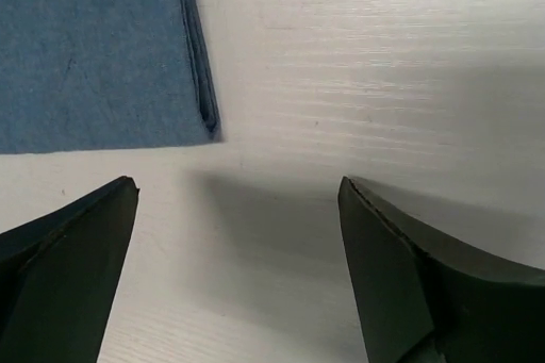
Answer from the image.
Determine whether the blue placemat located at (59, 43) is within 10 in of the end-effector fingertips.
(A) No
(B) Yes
B

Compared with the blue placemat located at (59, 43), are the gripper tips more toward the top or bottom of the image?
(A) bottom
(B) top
A

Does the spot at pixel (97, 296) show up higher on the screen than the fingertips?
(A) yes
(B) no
B

